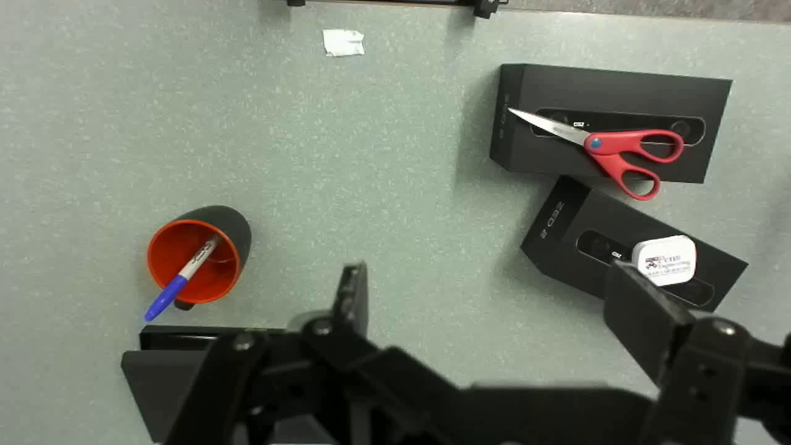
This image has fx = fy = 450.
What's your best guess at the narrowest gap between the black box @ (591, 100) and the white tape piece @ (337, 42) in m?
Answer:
Around 0.143 m
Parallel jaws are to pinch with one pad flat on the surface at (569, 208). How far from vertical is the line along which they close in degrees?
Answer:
Around 86 deg
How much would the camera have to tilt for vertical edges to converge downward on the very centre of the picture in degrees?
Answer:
Around 18 deg
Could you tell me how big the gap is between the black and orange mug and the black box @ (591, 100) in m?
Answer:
Around 0.270 m
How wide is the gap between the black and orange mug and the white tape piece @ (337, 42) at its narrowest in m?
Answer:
Around 0.191 m
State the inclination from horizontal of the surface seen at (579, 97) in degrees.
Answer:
Around 2 deg
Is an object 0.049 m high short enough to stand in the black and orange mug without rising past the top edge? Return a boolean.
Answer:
True
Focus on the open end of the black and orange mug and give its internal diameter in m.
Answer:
Around 0.084 m
